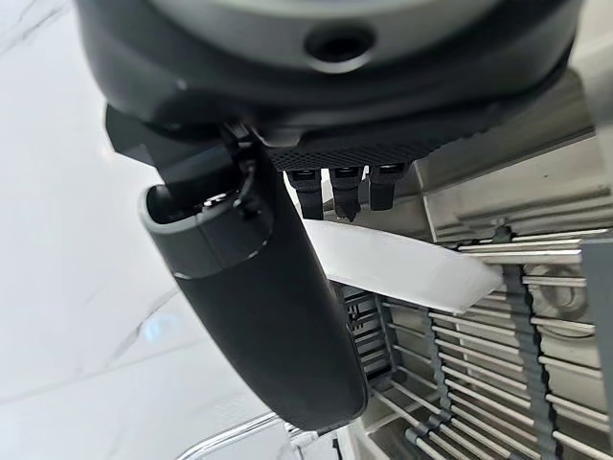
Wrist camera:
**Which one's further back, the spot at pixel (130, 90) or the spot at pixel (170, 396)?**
Farther: the spot at pixel (170, 396)

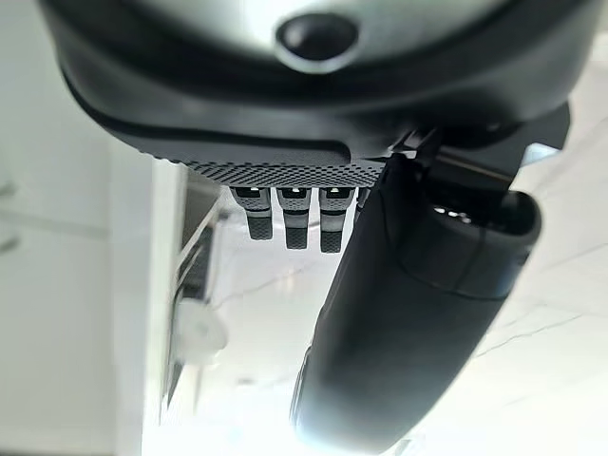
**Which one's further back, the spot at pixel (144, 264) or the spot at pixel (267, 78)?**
Farther: the spot at pixel (144, 264)

